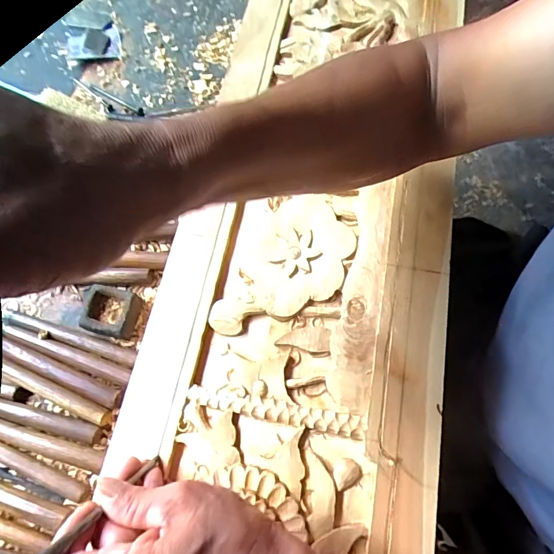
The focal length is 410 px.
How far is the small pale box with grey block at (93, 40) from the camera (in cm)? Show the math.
Endpoints: (66, 48), (121, 41)
True size: about 7.5 cm
Size in the image = sqrt((121 - 66)^2 + (48 - 41)^2) = 55 px
Distance = focal length * true size / size in the image = 410 * 7.5 / 55 = 55.9 cm
